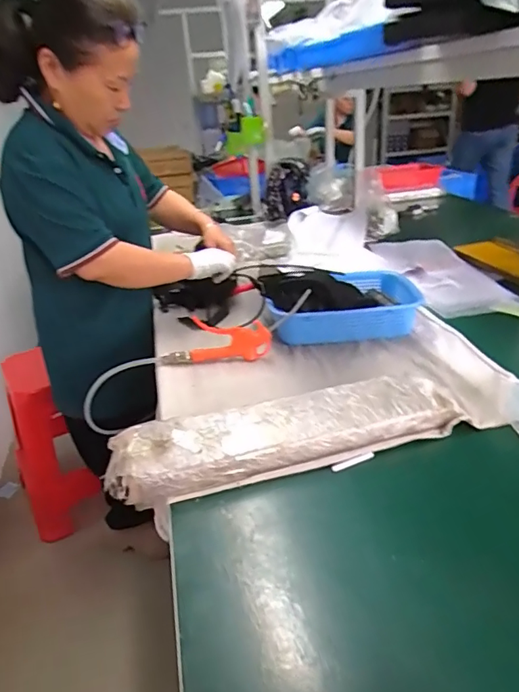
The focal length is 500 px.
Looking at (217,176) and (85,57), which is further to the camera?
(217,176)

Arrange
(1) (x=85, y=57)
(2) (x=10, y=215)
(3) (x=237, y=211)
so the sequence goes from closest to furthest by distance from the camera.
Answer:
(1) (x=85, y=57) → (2) (x=10, y=215) → (3) (x=237, y=211)

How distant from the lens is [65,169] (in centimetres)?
83.1

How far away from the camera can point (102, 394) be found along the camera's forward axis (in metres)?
0.954

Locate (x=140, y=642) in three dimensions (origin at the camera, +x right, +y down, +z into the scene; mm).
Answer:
(-297, 743, 1252)

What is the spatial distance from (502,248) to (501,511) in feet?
3.031

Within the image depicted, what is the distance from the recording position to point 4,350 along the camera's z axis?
145.8 cm

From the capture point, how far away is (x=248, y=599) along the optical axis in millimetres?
461

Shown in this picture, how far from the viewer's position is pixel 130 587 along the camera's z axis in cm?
133.6

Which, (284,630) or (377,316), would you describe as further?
(377,316)

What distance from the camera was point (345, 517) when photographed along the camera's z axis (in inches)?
21.33

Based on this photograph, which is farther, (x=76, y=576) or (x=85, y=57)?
(x=76, y=576)

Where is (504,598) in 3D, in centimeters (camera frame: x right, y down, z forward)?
(22.3, 23.0, 45.6)

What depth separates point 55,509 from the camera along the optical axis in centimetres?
150.5

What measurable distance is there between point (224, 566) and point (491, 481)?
317 mm

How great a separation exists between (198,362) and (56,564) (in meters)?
0.914

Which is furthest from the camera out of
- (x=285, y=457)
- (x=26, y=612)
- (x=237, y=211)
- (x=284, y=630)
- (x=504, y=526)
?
(x=237, y=211)

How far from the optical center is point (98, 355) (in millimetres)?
1185

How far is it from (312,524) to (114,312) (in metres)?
0.655

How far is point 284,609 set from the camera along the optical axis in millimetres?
452

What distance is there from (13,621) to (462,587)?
1.285 m

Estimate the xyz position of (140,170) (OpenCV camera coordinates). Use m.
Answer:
(-0.275, -0.407, 1.159)

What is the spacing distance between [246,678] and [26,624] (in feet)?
3.866
